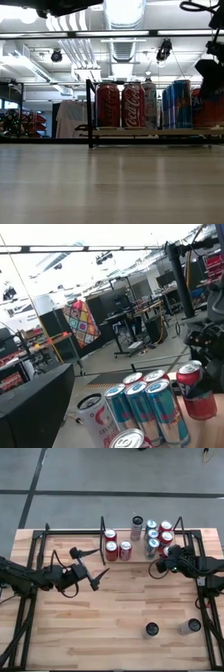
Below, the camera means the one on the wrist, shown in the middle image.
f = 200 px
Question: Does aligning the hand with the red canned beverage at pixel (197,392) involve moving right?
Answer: Yes

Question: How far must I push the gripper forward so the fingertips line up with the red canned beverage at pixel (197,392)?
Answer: 0.247 m

